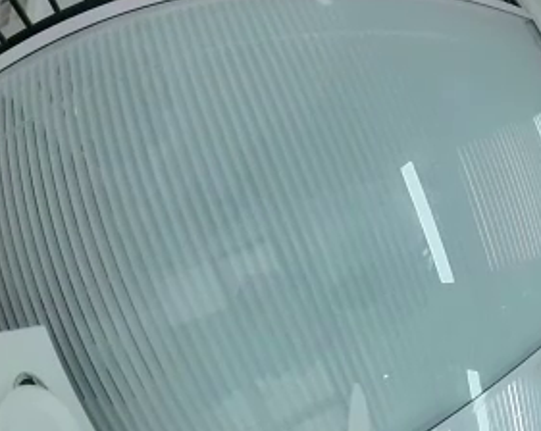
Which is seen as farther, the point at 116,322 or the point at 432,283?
the point at 432,283

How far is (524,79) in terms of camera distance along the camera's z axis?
73.3 cm

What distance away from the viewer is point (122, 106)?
0.548 meters

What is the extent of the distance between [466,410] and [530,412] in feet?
0.874

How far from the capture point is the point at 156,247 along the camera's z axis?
1.579 ft

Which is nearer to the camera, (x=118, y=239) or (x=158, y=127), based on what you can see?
(x=118, y=239)

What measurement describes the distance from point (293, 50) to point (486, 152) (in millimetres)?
498

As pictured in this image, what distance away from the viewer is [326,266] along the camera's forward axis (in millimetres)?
497

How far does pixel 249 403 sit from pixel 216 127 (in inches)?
18.92

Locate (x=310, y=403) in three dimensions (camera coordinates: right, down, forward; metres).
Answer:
(0.058, 0.318, 0.424)

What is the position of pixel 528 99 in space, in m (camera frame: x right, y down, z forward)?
(0.748, -0.434, 0.709)

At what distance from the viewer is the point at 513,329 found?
0.495 meters

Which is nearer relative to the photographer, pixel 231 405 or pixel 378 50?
pixel 231 405

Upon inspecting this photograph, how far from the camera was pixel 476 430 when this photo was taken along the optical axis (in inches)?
16.42

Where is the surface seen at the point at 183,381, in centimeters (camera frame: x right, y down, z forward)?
(-15.3, 25.6, 42.2)

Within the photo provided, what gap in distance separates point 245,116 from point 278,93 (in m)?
0.082

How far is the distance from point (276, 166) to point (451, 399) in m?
0.591

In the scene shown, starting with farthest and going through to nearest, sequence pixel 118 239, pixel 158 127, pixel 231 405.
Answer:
1. pixel 158 127
2. pixel 118 239
3. pixel 231 405

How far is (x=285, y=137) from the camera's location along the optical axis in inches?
21.96

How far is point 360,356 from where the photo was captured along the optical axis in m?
0.454

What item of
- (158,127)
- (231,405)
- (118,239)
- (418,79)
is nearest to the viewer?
(231,405)

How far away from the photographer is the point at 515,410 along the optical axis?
43.6 centimetres

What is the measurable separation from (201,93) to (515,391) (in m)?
0.963
